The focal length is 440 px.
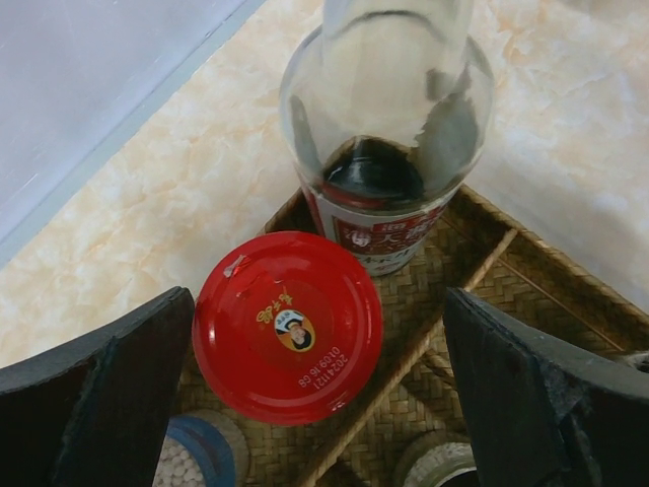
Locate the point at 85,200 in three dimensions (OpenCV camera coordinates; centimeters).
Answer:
(-17.5, -3.2, 31.5)

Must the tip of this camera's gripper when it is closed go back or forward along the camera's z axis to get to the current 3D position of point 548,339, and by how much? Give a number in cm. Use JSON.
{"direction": "back", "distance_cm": 4.8}

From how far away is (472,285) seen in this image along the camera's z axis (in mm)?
223

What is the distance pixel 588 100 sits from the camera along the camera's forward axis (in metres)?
0.310

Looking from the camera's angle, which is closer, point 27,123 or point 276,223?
point 276,223

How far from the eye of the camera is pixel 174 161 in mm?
318

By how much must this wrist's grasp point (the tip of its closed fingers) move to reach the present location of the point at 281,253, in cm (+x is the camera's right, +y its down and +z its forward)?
(-1.2, -1.6, 0.5)

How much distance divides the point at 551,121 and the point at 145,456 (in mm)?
317

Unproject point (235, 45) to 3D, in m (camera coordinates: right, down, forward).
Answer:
(-0.070, -0.155, 0.339)

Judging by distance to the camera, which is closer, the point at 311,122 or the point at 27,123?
the point at 311,122

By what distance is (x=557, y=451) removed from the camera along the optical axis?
0.081 meters

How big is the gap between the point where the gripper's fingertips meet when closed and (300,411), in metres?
0.036

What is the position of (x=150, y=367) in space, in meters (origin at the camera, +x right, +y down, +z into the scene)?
(-0.045, 0.032, 0.111)

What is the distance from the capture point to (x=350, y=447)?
0.264 meters

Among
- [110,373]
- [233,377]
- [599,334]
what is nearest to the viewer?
[110,373]

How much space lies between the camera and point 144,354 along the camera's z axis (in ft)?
0.355

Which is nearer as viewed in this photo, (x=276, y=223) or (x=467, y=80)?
(x=467, y=80)

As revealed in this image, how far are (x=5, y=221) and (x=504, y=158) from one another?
1.190 feet

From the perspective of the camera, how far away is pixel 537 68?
0.318 metres

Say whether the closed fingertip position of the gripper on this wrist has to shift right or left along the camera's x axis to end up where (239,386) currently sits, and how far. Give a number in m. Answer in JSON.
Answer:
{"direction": "left", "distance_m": 0.025}

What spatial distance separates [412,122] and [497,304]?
198 mm

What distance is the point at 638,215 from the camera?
0.948 feet

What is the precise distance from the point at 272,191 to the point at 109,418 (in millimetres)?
231

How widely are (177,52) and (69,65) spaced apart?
8.5 cm

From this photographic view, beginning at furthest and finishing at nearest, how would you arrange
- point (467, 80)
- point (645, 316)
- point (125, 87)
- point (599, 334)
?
point (125, 87) > point (599, 334) > point (645, 316) > point (467, 80)

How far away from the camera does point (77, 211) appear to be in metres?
0.313

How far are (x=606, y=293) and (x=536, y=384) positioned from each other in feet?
0.539
